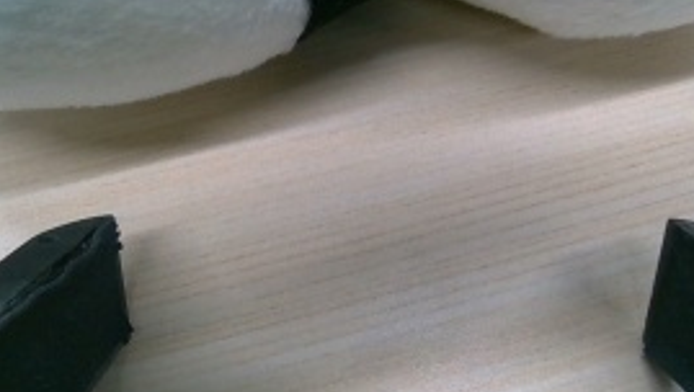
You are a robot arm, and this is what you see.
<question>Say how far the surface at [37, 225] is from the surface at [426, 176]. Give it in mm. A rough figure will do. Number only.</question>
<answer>80</answer>
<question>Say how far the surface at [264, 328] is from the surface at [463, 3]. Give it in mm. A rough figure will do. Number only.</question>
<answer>90</answer>
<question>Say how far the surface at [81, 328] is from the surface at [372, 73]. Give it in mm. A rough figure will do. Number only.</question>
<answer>82</answer>
